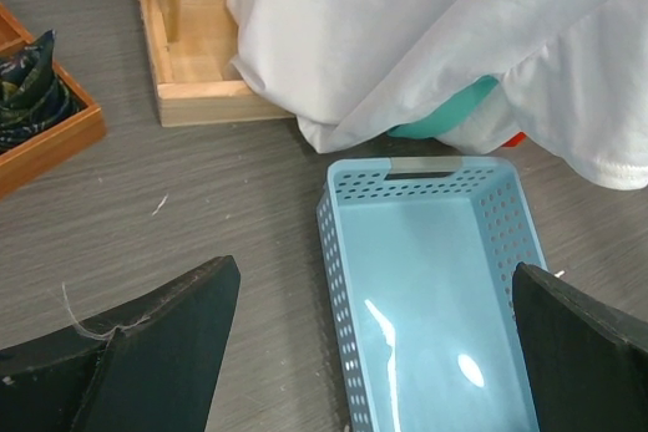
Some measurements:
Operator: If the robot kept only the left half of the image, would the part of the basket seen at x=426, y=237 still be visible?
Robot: No
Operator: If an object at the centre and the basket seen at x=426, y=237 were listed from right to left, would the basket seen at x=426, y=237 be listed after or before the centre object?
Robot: Before
